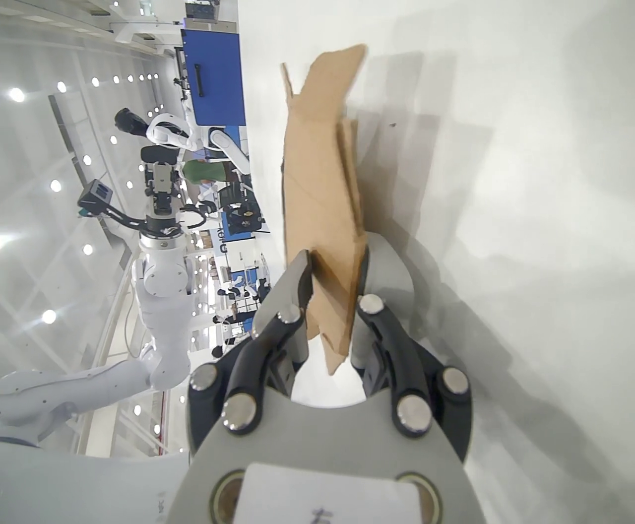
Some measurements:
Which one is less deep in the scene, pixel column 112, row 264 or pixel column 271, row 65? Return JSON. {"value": "pixel column 271, row 65"}
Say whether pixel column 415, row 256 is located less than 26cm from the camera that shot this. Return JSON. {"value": true}
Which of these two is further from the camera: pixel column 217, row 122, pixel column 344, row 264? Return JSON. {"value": "pixel column 217, row 122"}
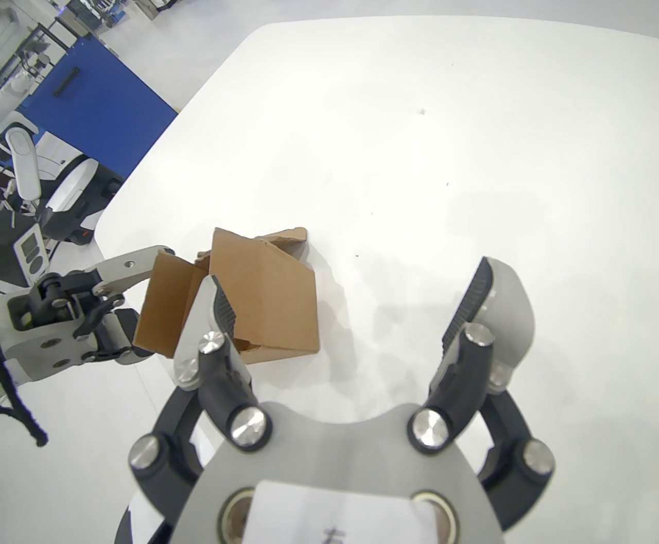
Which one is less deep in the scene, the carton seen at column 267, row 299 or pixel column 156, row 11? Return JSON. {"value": "carton seen at column 267, row 299"}
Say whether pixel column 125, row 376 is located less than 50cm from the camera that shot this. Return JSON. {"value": false}
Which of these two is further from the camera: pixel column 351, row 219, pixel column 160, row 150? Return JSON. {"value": "pixel column 160, row 150"}
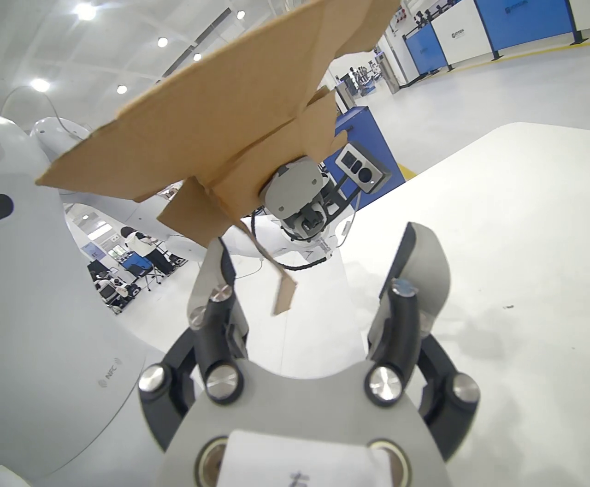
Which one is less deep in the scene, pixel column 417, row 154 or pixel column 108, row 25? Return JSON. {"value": "pixel column 417, row 154"}
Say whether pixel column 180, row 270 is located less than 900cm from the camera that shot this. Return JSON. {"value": true}
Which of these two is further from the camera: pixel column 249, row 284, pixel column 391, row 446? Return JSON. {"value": "pixel column 249, row 284"}
